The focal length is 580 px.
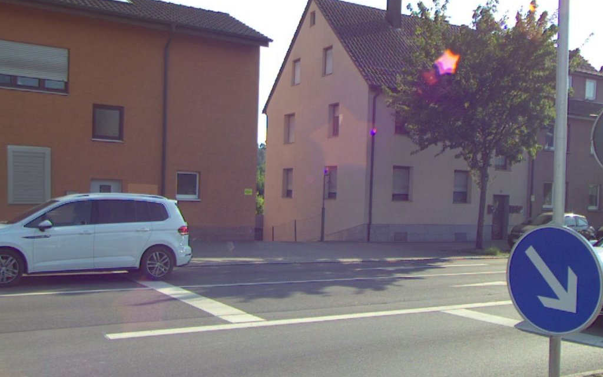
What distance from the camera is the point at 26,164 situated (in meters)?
17.3

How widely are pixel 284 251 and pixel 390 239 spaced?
24.3 feet

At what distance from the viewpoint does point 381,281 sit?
11.9 metres

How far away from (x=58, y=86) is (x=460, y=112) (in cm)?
1310

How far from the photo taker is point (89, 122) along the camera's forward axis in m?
18.2

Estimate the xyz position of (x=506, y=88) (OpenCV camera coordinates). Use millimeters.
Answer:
(6621, -3122, 19309)

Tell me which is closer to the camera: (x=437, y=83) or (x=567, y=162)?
(x=437, y=83)

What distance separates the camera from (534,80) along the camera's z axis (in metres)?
20.4

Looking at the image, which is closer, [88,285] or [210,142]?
[88,285]

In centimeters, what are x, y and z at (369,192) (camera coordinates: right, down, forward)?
(272, 19, 2351)

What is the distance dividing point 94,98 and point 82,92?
0.40 m

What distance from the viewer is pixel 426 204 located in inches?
984

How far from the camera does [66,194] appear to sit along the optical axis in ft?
57.8

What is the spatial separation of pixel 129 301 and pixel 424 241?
17.0 m

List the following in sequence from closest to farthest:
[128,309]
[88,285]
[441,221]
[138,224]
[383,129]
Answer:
1. [128,309]
2. [88,285]
3. [138,224]
4. [383,129]
5. [441,221]

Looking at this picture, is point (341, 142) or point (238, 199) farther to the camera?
point (341, 142)

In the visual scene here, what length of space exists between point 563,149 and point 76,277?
1003 inches

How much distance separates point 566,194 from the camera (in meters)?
29.7

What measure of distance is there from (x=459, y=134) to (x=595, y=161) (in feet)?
56.6

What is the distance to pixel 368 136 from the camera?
2341cm

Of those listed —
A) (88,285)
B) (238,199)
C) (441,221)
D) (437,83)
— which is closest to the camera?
(88,285)

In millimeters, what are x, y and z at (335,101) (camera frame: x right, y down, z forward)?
(1445, -3632, 25400)

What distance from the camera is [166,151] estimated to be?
63.7ft
